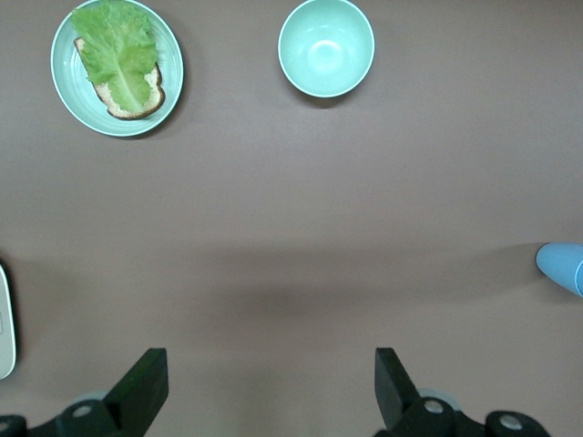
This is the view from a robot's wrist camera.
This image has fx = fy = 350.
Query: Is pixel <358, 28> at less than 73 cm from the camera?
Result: Yes.
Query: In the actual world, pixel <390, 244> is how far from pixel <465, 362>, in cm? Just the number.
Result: 25.8
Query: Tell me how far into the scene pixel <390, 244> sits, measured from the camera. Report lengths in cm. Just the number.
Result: 58.8
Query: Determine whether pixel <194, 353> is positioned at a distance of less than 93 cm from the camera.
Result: Yes.
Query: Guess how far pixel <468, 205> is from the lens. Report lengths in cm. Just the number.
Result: 57.5
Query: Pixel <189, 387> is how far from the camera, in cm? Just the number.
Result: 63.7
